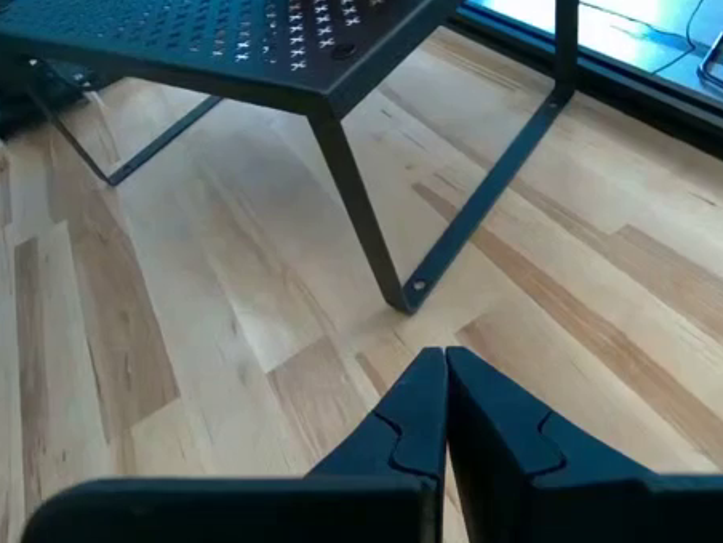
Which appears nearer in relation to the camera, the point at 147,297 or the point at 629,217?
the point at 629,217

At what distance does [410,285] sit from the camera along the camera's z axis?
283 mm

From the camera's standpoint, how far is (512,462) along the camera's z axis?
6.0 cm

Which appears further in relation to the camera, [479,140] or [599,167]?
[479,140]

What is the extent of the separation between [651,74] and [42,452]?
41.6 centimetres

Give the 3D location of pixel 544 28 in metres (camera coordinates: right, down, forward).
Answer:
(0.139, -0.185, 0.383)

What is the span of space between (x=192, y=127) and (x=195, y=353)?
0.842ft

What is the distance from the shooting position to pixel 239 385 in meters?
0.278

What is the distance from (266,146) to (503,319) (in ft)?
0.837

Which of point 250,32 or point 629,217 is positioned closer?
point 250,32

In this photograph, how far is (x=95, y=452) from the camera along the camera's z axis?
10.94 inches

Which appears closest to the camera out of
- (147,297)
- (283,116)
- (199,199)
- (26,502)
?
(26,502)

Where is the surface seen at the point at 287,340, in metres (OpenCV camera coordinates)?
(-0.040, 0.038, 0.287)

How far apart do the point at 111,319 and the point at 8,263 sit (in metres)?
0.140

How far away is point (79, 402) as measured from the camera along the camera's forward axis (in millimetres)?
303

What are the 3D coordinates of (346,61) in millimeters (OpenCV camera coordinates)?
(-5, -73, 180)

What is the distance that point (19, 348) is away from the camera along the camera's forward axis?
0.349 meters

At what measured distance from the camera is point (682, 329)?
0.223 metres

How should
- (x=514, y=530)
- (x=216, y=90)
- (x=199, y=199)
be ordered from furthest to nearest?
(x=199, y=199) > (x=216, y=90) > (x=514, y=530)

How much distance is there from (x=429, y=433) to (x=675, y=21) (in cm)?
226.2

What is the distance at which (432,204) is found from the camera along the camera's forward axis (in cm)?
32.3

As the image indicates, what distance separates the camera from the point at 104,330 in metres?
0.336

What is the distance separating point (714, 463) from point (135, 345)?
0.303 metres
